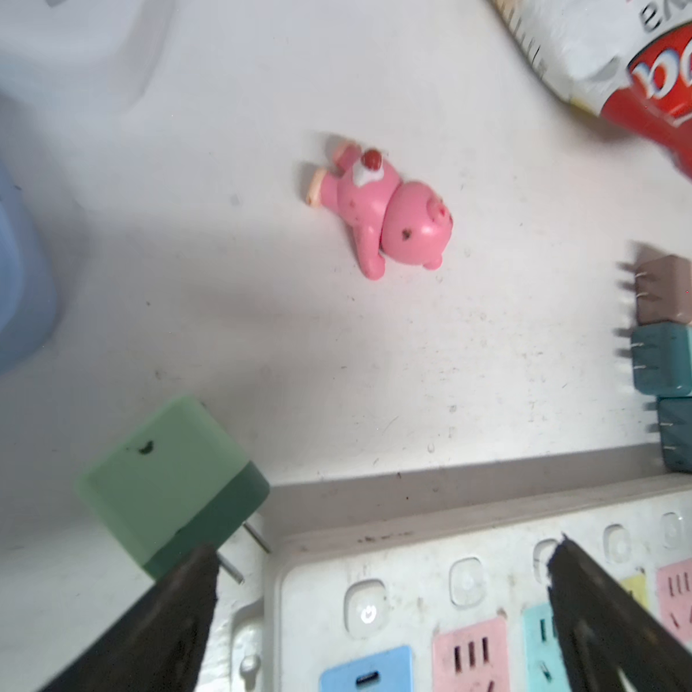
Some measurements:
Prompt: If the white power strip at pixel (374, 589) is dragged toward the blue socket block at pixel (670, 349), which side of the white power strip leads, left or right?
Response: Right

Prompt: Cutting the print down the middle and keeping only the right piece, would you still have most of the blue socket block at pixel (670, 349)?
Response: Yes

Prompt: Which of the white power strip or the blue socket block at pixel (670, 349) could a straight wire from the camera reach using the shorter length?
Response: The white power strip

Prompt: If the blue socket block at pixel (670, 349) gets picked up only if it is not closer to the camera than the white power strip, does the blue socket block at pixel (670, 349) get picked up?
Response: Yes

